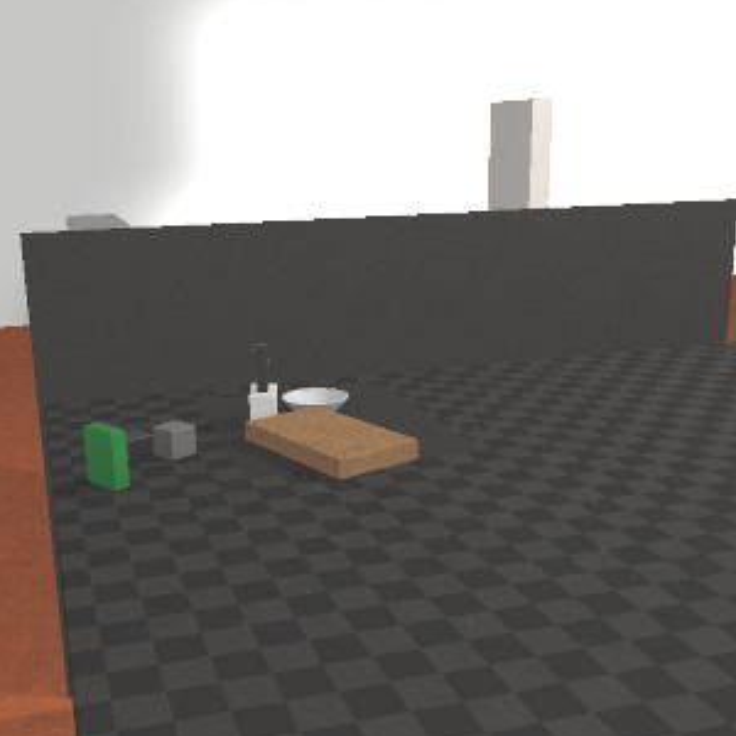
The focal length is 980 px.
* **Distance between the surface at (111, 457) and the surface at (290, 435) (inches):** 8.0
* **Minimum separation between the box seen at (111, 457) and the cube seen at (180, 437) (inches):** 3.2
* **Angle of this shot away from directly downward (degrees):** 77
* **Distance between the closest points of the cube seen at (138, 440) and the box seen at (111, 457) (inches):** 1.7
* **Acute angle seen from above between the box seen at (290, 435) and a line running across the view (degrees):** 51
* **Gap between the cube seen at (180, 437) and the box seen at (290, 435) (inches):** 2.7
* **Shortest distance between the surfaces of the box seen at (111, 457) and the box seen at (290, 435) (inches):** 6.9
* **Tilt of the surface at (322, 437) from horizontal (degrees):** 1
